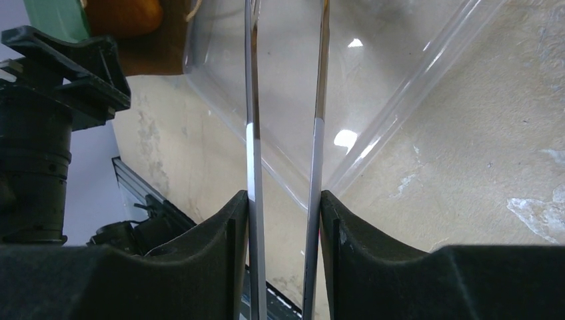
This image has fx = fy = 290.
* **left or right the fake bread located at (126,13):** left
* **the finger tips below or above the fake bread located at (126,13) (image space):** below
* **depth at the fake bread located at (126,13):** 31.2 centimetres
